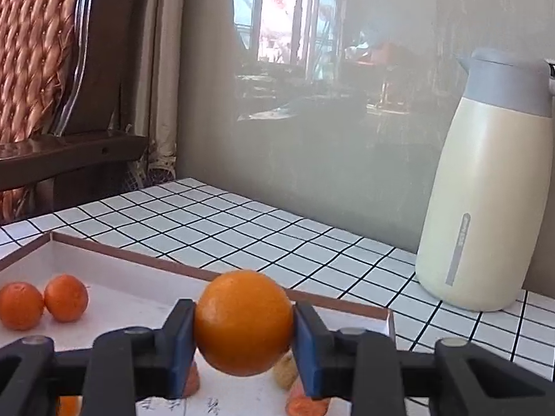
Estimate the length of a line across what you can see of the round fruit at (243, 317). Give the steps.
Actual size ≈ 3.1 cm
Edge pixels: (243, 270), (243, 376)
Size in pixels = 376 − 270 = 106 px
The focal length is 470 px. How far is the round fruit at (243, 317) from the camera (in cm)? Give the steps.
Depth = focal length × actual size ÷ size in pixels = 470 × 3.1 ÷ 106 = 13.7 cm
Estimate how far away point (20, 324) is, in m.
0.34
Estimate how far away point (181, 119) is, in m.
0.85
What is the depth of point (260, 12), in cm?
70.7
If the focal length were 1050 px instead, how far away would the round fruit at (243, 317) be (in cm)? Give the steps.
Depth = focal length × actual size ÷ size in pixels = 1050 × 3.1 ÷ 106 = 30.7 cm
